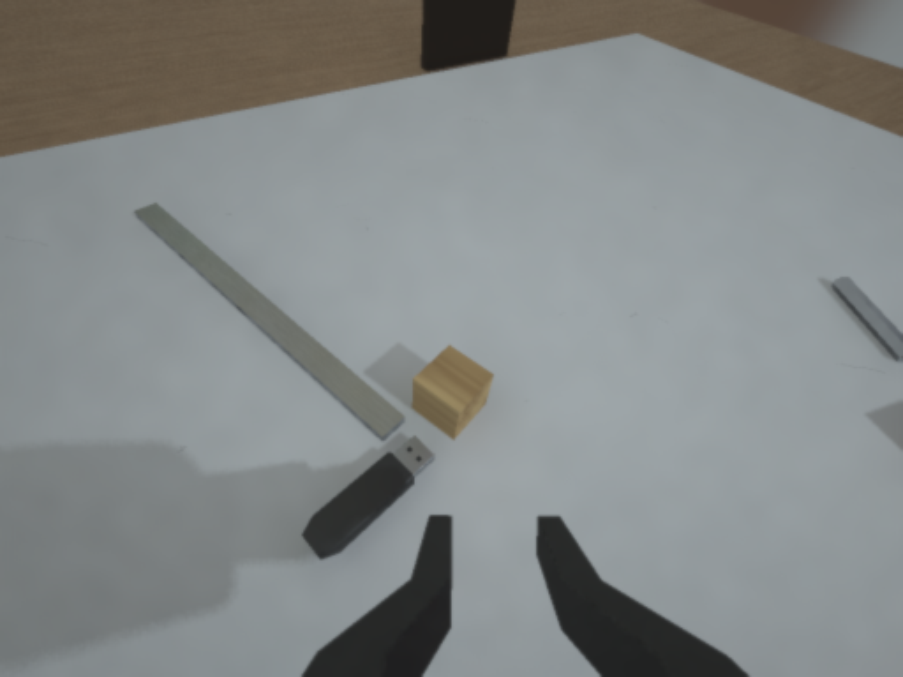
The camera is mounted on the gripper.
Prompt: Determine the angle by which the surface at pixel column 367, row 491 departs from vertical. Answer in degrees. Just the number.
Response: 90

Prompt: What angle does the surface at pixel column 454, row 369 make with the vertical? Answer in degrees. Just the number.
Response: 90

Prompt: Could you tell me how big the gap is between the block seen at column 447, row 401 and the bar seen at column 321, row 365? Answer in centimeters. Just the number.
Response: 0.7

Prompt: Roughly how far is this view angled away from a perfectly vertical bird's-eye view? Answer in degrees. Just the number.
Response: 40

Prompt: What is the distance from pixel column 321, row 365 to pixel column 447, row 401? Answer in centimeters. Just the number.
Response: 6.4

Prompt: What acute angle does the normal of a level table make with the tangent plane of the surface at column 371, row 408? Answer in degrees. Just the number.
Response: 90

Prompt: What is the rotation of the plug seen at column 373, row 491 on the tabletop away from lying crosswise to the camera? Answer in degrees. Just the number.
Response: 46

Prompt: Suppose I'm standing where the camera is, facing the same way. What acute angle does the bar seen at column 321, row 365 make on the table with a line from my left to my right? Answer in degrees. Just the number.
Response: 41

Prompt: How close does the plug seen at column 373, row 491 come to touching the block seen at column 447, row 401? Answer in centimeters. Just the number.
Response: 1.1

